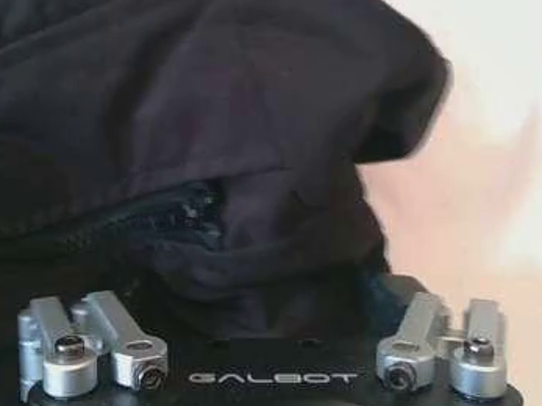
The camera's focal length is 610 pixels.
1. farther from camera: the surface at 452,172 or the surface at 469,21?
the surface at 469,21
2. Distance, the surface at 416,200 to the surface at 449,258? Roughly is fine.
1 in
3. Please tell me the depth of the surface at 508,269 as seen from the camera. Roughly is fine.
11 in
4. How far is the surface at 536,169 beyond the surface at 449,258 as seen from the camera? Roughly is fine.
2 in
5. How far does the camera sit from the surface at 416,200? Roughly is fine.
11 in
